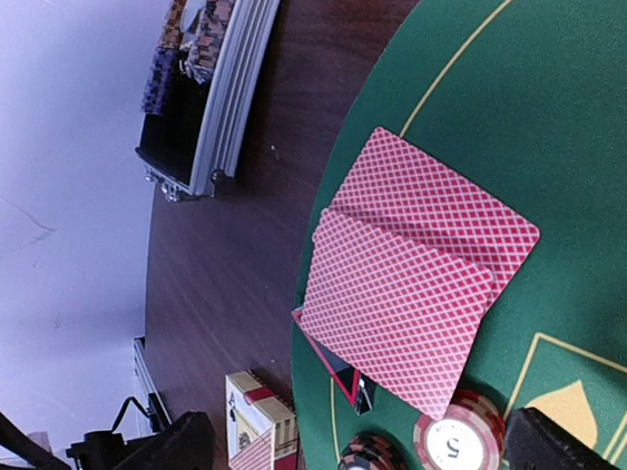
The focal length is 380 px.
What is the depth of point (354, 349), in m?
0.158
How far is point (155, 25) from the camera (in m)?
0.399
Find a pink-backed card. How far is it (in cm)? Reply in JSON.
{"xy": [395, 304], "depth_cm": 14.8}
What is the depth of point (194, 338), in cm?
34.7
